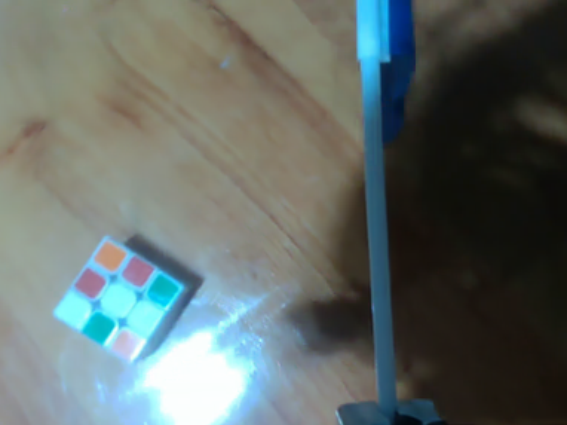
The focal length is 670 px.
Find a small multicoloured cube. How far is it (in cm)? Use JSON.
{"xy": [120, 303], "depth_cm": 38.5}
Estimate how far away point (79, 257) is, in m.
0.442
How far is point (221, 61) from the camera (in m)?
0.449
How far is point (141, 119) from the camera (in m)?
0.448
